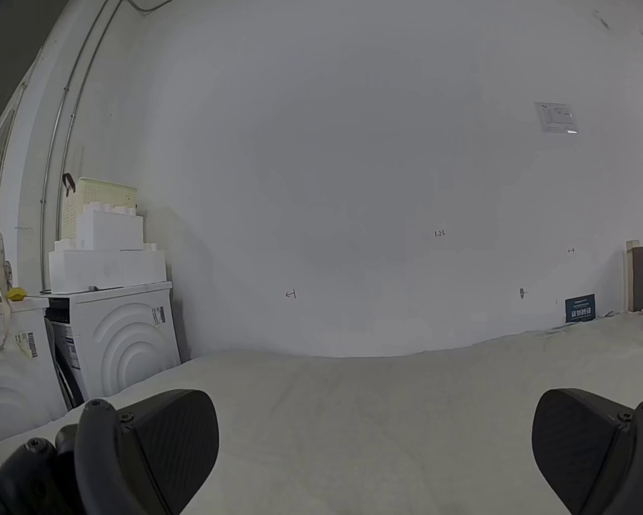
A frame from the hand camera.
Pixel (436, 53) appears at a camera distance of 104.7 cm.
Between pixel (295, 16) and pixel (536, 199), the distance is 159.1 cm.
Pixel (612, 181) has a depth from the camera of 82.4 cm.
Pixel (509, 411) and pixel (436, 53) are 145.3 cm apart.
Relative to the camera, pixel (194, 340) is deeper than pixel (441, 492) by 106.2 cm.
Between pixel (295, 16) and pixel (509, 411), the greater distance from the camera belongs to pixel (295, 16).
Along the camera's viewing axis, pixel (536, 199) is 95.3 cm out.
